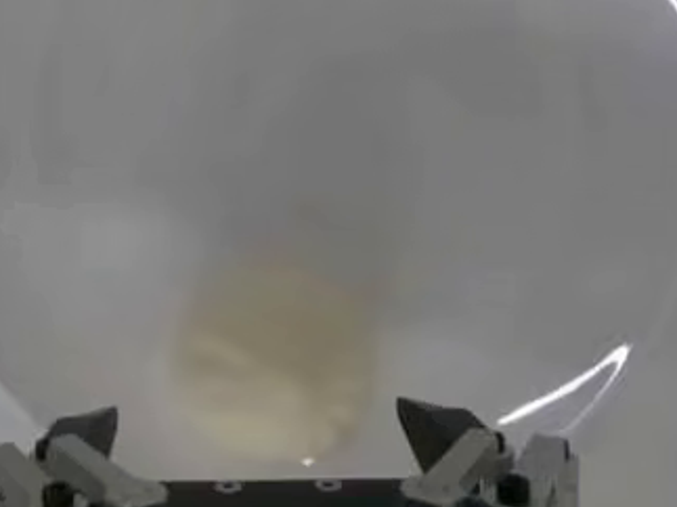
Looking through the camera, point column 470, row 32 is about 288 millimeters away.
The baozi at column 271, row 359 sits 283 millimeters from the camera.
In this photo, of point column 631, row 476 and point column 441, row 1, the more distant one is point column 631, row 476.
